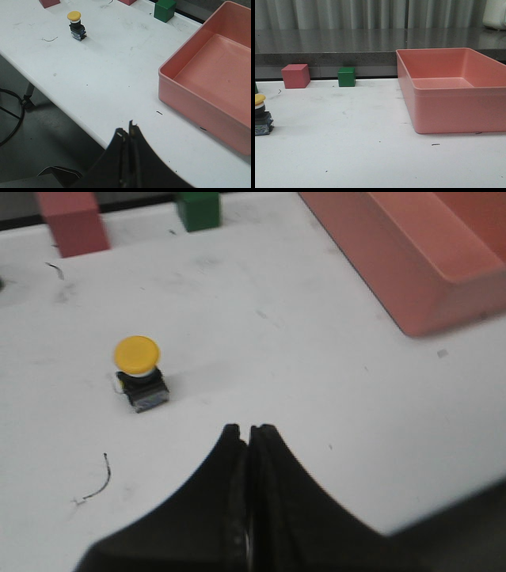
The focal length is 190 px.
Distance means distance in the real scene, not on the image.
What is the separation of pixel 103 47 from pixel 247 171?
451 mm

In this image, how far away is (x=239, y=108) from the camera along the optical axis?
43.8cm

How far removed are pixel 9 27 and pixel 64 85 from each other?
314mm

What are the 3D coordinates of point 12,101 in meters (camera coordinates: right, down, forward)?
(-0.770, 0.082, 1.349)

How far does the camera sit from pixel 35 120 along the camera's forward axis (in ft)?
4.139

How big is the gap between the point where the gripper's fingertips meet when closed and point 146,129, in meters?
0.312

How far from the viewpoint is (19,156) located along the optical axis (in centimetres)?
113.3

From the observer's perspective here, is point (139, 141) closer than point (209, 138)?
Yes

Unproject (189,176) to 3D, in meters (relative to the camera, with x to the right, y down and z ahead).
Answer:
(0.123, 0.164, 0.366)

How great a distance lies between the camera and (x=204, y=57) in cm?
52.5

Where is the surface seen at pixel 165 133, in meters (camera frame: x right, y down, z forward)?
(0.088, 0.093, 0.414)

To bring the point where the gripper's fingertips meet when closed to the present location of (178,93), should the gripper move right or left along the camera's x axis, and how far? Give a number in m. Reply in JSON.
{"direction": "right", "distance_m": 0.104}

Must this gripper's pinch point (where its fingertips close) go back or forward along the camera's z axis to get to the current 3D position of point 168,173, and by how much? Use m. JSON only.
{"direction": "back", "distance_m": 0.049}

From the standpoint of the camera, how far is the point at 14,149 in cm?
115.8

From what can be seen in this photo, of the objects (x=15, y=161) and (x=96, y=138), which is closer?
(x=96, y=138)

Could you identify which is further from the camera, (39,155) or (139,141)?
(39,155)

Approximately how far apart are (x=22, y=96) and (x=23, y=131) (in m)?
0.273

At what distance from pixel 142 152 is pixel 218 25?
56.0 cm

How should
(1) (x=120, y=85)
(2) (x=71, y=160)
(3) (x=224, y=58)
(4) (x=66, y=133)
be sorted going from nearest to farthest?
(1) (x=120, y=85) → (3) (x=224, y=58) → (2) (x=71, y=160) → (4) (x=66, y=133)

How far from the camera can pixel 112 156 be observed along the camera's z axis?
0.265 feet

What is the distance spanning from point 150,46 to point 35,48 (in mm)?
336

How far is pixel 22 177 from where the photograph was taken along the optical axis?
1.060m

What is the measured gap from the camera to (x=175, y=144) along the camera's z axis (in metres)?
0.401

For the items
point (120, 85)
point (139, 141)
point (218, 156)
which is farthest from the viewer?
point (120, 85)

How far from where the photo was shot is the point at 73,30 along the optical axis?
1.851ft

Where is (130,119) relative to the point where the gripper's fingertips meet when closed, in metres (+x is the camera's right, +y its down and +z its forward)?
(0.012, 0.037, 0.317)

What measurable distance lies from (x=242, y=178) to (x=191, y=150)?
0.329ft
